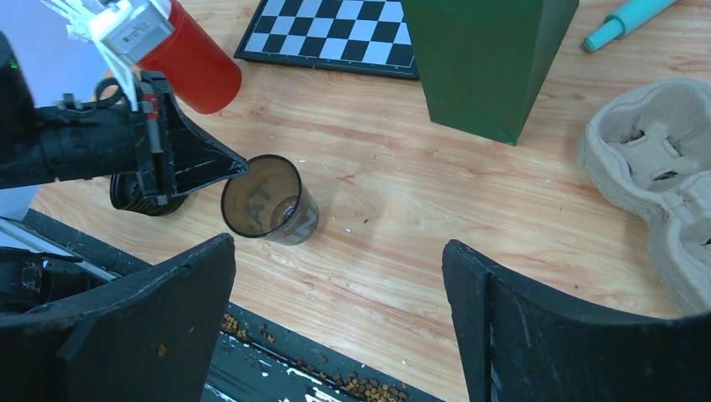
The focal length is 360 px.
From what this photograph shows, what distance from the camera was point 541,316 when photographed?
0.226 feet

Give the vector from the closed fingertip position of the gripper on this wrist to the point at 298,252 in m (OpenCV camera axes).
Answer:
(-0.062, 0.051, 0.314)

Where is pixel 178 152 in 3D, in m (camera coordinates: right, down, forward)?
(-0.151, -0.041, 0.312)

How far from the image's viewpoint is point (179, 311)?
10.2cm

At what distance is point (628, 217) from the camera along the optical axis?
362 mm

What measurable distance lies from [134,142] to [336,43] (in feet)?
1.144

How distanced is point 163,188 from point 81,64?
644 millimetres

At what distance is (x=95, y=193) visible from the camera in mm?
619

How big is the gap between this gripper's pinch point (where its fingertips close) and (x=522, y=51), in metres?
0.231

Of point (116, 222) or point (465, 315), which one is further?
point (116, 222)

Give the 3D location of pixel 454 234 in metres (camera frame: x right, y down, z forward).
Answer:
(0.117, 0.040, 0.411)

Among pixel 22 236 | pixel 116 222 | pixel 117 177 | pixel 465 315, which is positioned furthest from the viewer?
pixel 22 236

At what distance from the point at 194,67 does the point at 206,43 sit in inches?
1.57

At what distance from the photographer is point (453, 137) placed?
0.449 m

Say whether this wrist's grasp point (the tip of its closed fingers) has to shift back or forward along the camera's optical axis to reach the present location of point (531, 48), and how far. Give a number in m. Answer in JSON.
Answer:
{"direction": "forward", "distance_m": 0.121}

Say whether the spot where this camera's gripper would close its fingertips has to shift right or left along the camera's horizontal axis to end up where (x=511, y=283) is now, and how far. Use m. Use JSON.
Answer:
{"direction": "right", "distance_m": 0.047}

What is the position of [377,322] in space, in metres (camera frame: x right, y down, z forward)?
(0.029, 0.139, 0.406)

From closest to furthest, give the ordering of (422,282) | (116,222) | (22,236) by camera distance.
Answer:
(422,282) < (116,222) < (22,236)

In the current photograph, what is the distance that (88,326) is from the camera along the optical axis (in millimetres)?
67

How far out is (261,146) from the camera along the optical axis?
1.767ft

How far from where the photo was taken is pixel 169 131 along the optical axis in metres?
0.297

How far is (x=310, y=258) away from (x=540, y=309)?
0.398 meters

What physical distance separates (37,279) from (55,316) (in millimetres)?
535

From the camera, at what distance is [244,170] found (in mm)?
370

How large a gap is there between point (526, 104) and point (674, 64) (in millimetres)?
206

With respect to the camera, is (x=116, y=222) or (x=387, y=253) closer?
(x=387, y=253)

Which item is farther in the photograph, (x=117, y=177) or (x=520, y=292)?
(x=117, y=177)
